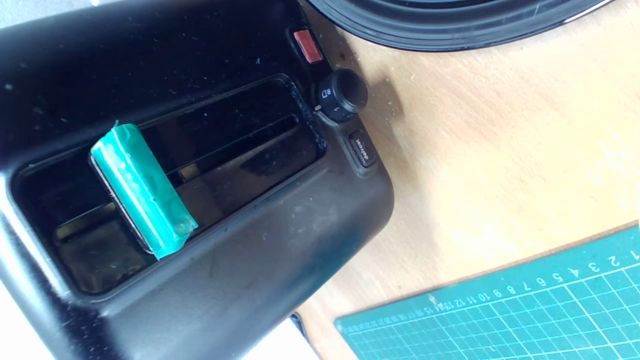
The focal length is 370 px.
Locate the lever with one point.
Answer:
(142,190)

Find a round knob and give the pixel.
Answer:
(343,95)

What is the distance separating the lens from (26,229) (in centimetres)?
13.6

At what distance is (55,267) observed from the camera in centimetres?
13.9

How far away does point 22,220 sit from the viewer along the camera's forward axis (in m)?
0.136

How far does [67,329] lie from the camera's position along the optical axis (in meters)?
0.139

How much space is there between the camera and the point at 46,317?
0.453 feet

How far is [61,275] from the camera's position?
0.457 ft

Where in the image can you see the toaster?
(259, 240)

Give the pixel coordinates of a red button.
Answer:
(307, 45)
